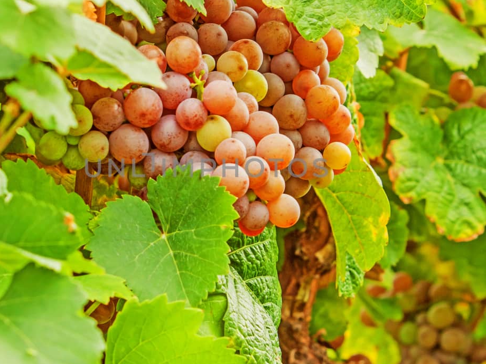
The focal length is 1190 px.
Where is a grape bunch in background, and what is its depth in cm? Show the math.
Location: (222, 107)
Opposite edges: (74, 104), (348, 112)
Span in the image = √((348 - 74)² + (112 - 104)²) = 274 px
Physical span ≈ 12.0 cm
Distance from the camera = focal length · physical span / span in the image = 1190 · 12.0 / 274 = 52.1 cm
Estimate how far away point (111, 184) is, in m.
0.547
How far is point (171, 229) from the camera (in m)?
0.514
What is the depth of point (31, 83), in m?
0.401
